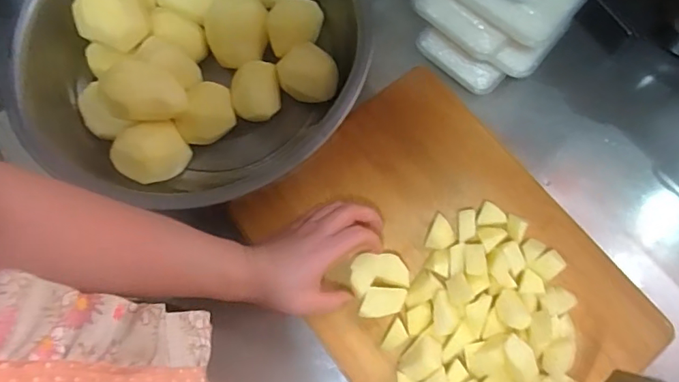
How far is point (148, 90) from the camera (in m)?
0.53
